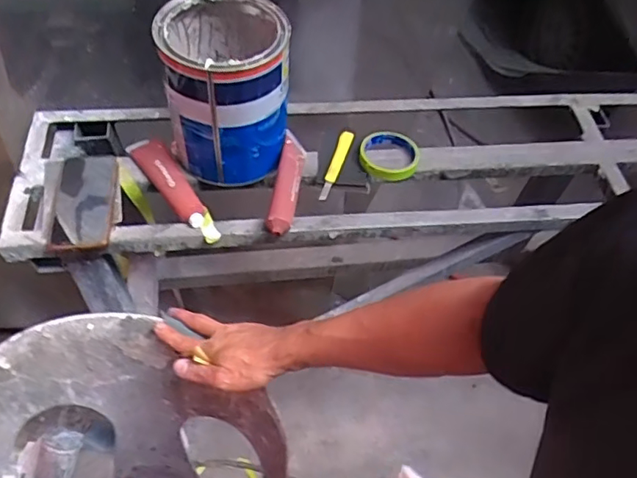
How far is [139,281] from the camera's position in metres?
1.131

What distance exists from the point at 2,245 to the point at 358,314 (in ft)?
1.598

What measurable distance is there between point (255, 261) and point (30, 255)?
507mm

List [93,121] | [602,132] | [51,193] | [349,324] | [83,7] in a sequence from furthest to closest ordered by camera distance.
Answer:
[83,7] → [602,132] → [93,121] → [51,193] → [349,324]

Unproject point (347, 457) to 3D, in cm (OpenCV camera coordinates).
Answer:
(7.0, 53.2, 137.9)

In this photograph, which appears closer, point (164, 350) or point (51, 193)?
point (164, 350)

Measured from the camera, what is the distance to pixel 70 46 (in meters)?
1.456

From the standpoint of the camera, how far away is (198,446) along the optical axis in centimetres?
132.4

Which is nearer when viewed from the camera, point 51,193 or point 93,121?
point 51,193

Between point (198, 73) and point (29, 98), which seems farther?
point (29, 98)

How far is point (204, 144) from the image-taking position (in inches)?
30.30

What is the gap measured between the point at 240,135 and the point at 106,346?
0.313m

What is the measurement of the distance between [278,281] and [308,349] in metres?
0.747

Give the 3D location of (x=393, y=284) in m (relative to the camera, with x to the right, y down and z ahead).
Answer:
(0.122, 0.074, 0.923)

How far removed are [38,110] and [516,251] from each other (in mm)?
767

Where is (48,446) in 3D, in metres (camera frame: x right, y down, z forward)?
(-0.570, 0.438, 1.196)

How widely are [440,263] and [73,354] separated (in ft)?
1.773

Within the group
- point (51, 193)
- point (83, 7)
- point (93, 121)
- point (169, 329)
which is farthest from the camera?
point (83, 7)

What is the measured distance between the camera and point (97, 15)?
1.386m

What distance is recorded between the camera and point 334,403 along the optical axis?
1.444 m

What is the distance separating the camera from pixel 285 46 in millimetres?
686

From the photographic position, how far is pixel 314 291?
1.363m

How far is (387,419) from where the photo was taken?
1481 mm
